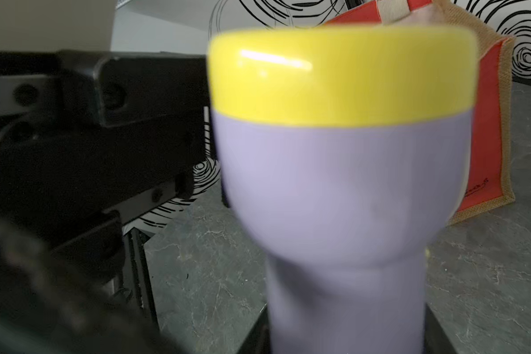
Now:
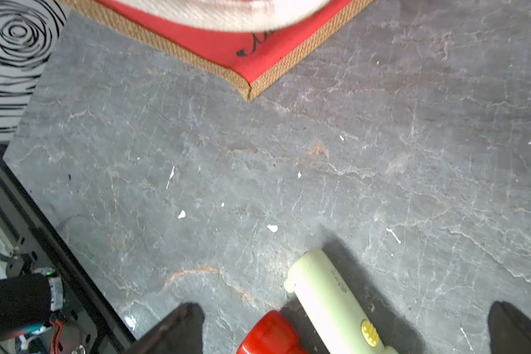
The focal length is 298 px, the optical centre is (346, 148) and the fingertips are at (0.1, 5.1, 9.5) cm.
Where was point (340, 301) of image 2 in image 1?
out of view
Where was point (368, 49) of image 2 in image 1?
[439, 257]
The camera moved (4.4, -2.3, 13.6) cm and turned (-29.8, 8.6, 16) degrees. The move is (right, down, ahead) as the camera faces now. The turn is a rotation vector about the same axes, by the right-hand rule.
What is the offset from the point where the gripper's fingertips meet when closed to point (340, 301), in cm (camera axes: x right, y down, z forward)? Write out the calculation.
Match in image 1: out of view, so can't triangulate
Depth ≈ 22.2 cm
Right of the camera ≈ -0.5 cm
Down from the camera ≈ 10.6 cm
Offset = (right, down, depth) - fingertips = (-0.5, 10.6, 22.2) - (0.1, 5.1, 9.5) = (-0.6, 5.5, 12.7) cm
Would closing now pinch that exact spot? no
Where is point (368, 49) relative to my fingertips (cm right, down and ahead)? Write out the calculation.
Match in image 1: (439, 257)
Lens distortion: small, but non-square pixels can throw off triangulation
Depth ≈ 27.6 cm
Right of the camera ≈ 2.0 cm
Down from the camera ≈ -8.6 cm
Offset = (right, down, depth) - fingertips = (2.0, -8.6, 27.6) - (0.1, 5.1, 9.5) = (1.9, -13.7, 18.1) cm
Would closing now pinch that exact spot? no
